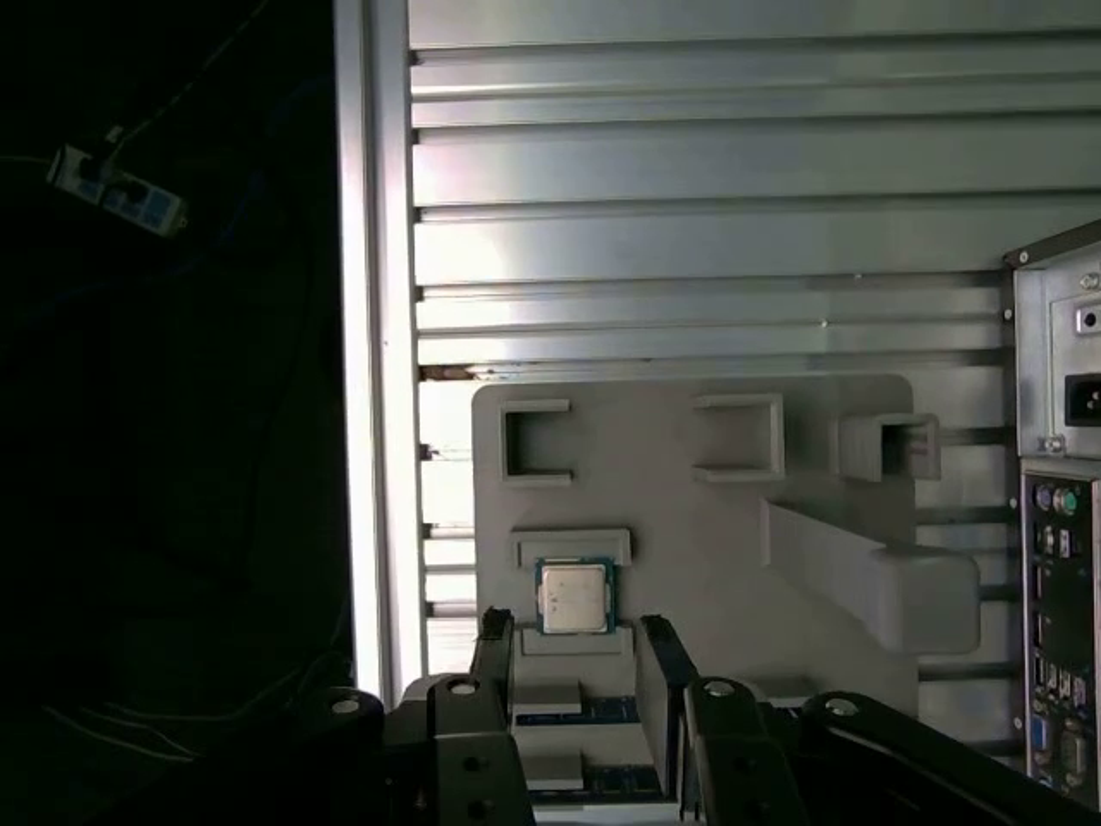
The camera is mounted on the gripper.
### Does the small square silver cpu @ (575,589) measure less than 0.02m from side to side?
A) Yes B) No
B

